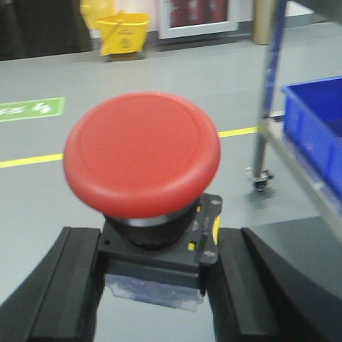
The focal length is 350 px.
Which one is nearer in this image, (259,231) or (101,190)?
(101,190)

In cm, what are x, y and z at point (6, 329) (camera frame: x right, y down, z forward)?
(-3.5, 3.3, 7.5)

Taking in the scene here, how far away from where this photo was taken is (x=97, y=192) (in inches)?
3.46

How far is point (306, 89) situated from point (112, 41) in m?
2.141

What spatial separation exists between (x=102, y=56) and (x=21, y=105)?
3.362 feet

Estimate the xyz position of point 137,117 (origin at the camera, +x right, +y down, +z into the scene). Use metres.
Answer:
(-0.011, -0.017, 0.108)

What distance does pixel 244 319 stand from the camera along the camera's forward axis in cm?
8.9

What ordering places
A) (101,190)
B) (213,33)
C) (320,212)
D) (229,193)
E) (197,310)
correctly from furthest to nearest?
(213,33)
(229,193)
(197,310)
(320,212)
(101,190)

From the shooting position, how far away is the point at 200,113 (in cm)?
10.8

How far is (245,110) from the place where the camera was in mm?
2220

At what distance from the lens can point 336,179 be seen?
98.9 cm

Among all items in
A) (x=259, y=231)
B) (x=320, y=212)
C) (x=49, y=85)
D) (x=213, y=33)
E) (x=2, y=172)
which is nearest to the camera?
(x=320, y=212)

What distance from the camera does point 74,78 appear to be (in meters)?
2.801

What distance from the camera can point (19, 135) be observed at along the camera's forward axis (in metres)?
2.130

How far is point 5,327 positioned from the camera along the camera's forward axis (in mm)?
75

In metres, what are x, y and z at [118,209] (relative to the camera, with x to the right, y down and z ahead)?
(-0.013, 0.009, 0.087)

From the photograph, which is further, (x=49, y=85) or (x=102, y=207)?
(x=49, y=85)

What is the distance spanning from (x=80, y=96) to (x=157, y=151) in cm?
257.8

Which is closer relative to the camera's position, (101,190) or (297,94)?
(101,190)

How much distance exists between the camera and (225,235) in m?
0.113

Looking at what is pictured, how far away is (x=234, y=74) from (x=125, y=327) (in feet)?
6.794

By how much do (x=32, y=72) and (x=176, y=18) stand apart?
1336mm

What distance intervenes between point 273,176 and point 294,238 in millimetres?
377
